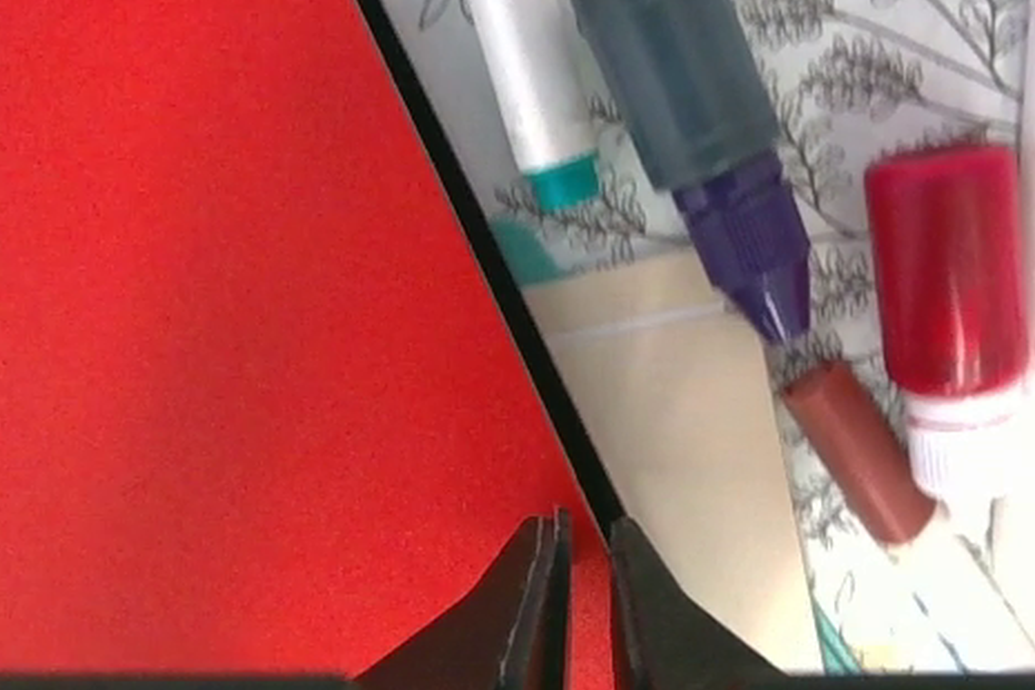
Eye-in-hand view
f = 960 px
1. If a crop box centered on the red-capped bottle at (x=944, y=194) were slid until it was centered on the red folder, would it slide left or right?
Left
2. With pixel x growing to the right, is the x of the red folder minus the x of the red-capped bottle at (x=944, y=194) positive or negative?
Negative
